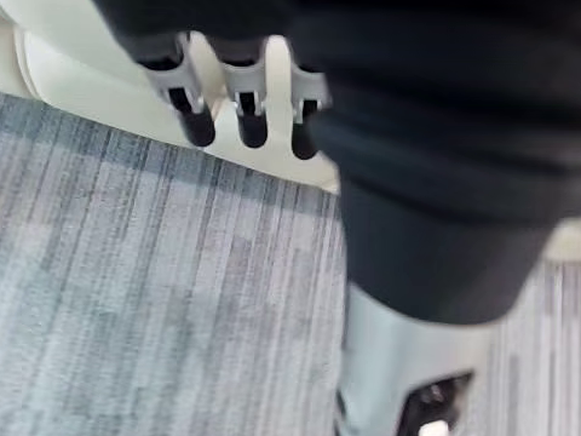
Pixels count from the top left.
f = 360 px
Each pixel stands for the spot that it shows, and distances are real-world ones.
distance from point [90, 41] to point [184, 155] is roughly 31 centimeters
The camera is separated from point [6, 414] by 50 centimeters.
From where the picture was taken, point [90, 41] is about 33 centimeters away.
Of point [272, 434] and point [226, 62], the lower depth value goes to point [226, 62].
